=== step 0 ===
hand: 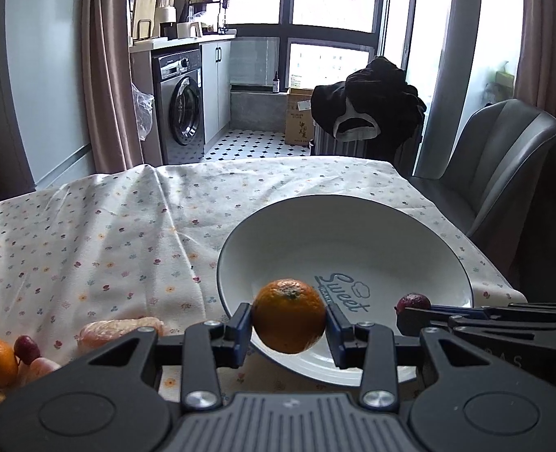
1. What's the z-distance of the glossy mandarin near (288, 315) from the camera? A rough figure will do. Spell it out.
One hundred thirty-three millimetres
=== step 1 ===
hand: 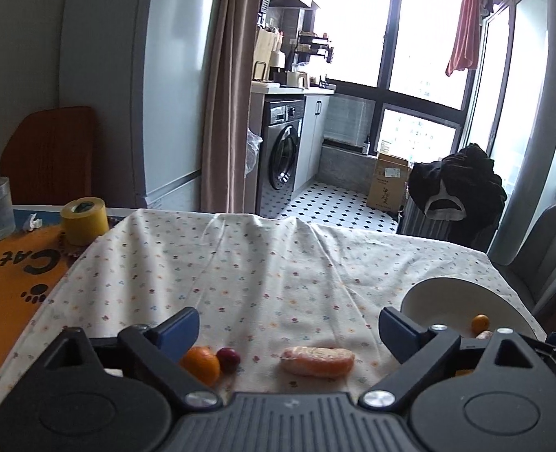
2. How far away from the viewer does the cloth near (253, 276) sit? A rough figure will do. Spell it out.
Three hundred ninety-five millimetres
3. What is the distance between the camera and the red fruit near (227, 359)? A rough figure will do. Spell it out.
Two hundred fifty-eight millimetres
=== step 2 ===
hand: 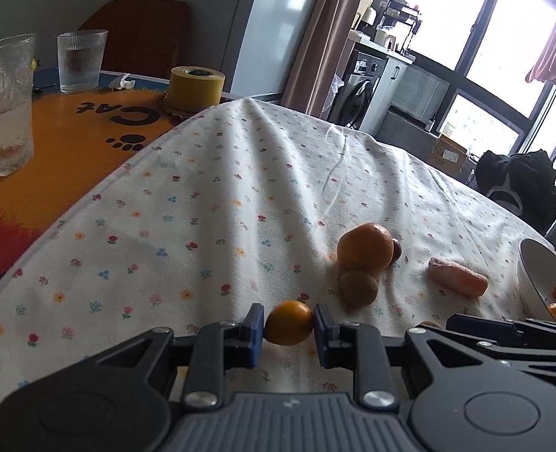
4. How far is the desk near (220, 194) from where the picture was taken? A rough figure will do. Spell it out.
Two hundred forty-one millimetres
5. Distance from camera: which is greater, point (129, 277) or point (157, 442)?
Point (129, 277)
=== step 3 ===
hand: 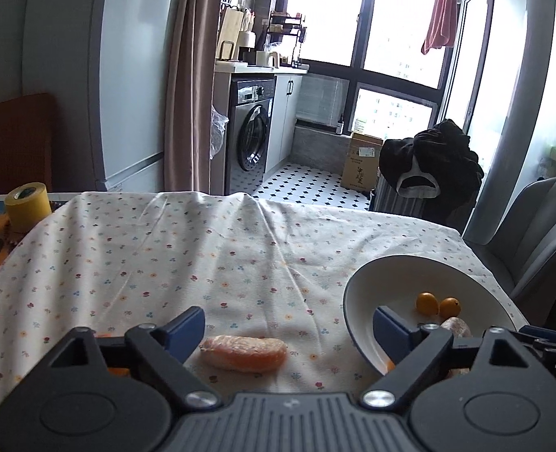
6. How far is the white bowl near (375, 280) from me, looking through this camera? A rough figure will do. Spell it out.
Three hundred twenty millimetres
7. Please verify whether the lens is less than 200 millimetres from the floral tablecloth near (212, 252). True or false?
False
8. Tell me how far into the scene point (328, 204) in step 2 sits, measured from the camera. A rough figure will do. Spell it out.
Two hundred ninety-six millimetres
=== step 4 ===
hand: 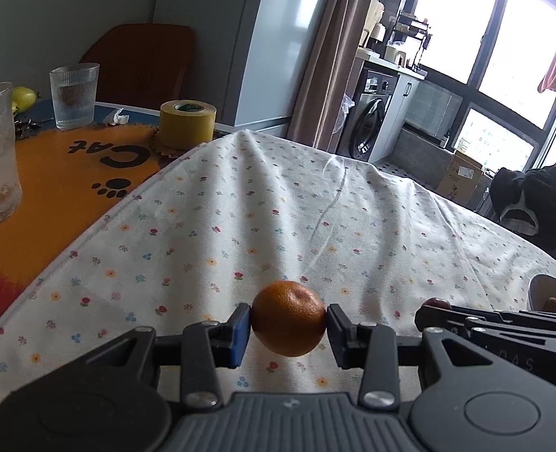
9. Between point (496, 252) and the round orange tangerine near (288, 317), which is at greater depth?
Point (496, 252)
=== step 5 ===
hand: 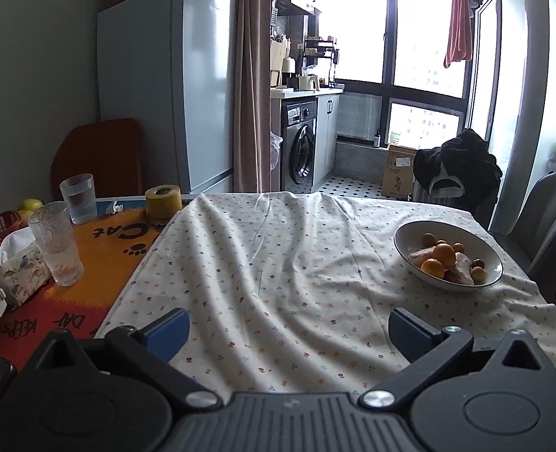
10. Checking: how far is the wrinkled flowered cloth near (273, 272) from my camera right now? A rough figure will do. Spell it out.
Four hundred seventy-one millimetres
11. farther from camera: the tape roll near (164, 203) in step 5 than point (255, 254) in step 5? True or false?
True
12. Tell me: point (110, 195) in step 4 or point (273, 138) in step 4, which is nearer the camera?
Point (110, 195) in step 4
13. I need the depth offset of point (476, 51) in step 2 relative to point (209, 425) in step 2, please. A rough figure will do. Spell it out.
One thousand eight hundred seventy-five millimetres
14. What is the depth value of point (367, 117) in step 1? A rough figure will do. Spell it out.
Two thousand six hundred sixty-six millimetres
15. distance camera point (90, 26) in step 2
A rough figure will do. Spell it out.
Seven hundred forty-seven millimetres
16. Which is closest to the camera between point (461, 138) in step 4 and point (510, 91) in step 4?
Point (510, 91) in step 4
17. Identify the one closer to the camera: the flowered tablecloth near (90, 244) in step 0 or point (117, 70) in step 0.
The flowered tablecloth near (90, 244) in step 0
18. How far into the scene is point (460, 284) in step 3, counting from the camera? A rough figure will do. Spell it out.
Three hundred twenty-two millimetres
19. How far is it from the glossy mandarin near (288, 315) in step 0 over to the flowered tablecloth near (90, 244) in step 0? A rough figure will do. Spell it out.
Two hundred fifty-seven millimetres
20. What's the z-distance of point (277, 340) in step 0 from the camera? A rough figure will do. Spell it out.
One hundred thirty-three millimetres
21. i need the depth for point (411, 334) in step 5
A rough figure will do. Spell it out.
One hundred six millimetres
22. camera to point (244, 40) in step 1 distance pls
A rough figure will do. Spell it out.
One thousand eighty-five millimetres
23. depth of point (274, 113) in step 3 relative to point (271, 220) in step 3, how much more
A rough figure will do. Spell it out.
One thousand seven hundred ten millimetres
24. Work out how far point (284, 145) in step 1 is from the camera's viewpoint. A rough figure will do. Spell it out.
One thousand eight hundred eighty-three millimetres
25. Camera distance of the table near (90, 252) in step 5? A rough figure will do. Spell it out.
Five hundred eleven millimetres
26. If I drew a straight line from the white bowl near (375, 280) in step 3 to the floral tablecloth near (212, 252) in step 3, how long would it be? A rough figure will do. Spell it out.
One hundred ninety-six millimetres
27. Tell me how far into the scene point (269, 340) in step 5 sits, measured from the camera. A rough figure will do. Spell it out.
Three hundred forty-six millimetres
